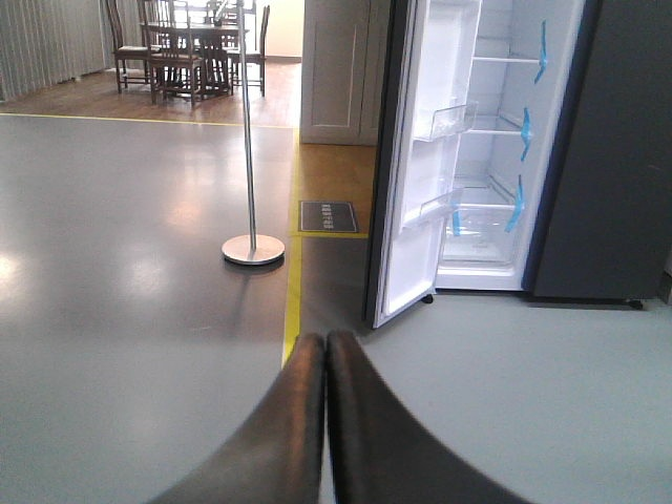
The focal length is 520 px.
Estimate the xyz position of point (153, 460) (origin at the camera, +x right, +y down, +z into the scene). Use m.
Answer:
(-0.401, 0.546, 1.238)

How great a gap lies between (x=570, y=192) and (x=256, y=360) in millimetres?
1200

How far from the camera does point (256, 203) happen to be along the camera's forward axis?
114.51 inches

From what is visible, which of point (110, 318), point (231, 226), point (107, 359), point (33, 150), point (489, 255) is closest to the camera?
point (107, 359)

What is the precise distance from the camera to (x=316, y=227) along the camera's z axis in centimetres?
262.2

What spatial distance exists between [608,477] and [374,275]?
78.4cm

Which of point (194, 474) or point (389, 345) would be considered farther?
point (389, 345)

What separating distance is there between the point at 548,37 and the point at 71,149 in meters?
3.266

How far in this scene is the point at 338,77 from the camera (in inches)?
161.71

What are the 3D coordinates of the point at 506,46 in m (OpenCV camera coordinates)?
(0.747, -0.748, 2.129)

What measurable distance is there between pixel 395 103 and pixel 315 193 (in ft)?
5.626

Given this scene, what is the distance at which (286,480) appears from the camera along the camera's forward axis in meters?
0.064

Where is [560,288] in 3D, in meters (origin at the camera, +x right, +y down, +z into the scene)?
(0.885, 0.218, 1.952)

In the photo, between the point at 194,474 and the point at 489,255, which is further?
the point at 489,255

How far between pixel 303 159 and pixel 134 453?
2.793 metres

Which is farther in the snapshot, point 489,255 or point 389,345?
point 489,255

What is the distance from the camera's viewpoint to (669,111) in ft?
5.570

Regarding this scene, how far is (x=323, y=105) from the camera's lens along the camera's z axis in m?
4.204

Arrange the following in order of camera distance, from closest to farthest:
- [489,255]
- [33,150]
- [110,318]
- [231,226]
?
[110,318] < [489,255] < [231,226] < [33,150]

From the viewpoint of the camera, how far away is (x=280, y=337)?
1.711 metres

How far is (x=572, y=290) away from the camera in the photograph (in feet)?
6.415

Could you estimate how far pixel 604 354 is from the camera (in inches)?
66.72

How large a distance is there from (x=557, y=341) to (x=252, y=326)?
1026mm
